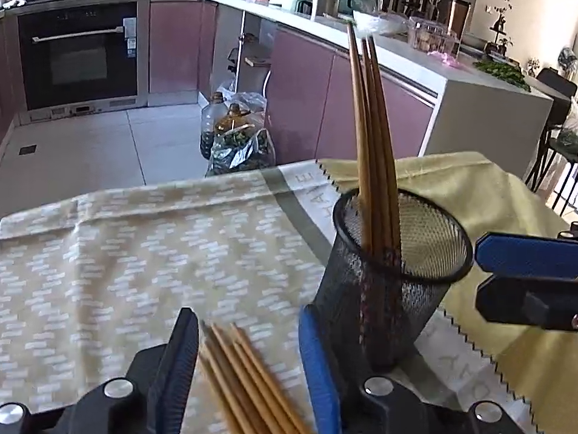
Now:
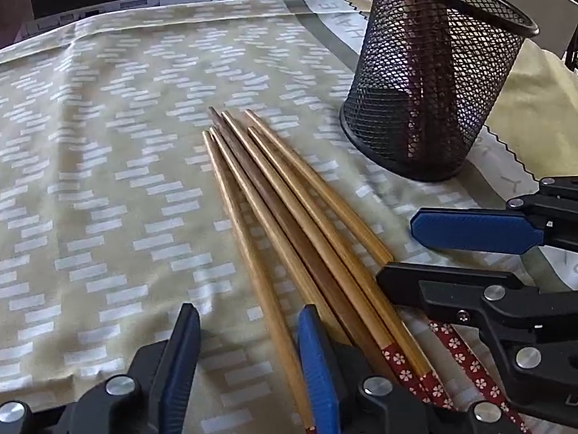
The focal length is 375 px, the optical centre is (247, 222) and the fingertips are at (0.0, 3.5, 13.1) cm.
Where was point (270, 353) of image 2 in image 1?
out of view
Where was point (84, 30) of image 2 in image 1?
[86, 211]
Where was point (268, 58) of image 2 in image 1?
[248, 257]
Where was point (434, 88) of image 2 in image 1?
[382, 308]
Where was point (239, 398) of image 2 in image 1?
out of view
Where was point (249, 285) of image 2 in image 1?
out of view
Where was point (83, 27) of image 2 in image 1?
[86, 207]
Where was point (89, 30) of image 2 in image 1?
[91, 213]
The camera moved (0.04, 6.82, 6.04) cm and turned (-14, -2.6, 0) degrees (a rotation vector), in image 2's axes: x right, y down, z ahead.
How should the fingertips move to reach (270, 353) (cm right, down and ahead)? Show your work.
In image 1: out of view, so can't triangulate
Depth ≈ 12.4 cm
Right of the camera ≈ 0.8 cm
Down from the camera ≈ 4.6 cm
From the fingertips = (right, down, depth) − fingertips = (0.8, 4.6, 12.4) − (0.0, 3.5, 13.1) = (0.8, 1.1, -0.7) cm
Between the fingers? yes
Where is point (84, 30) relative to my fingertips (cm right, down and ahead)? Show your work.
In image 1: (86, 211)
Lens distortion: too large to triangulate
Depth ≈ 25.4 cm
Right of the camera ≈ -13.3 cm
Down from the camera ≈ -15.6 cm
From the fingertips = (right, down, depth) − fingertips = (-13.3, -15.6, 25.4) − (0.0, 3.5, 13.1) = (-13.3, -19.1, 12.3) cm
Between the fingers? no
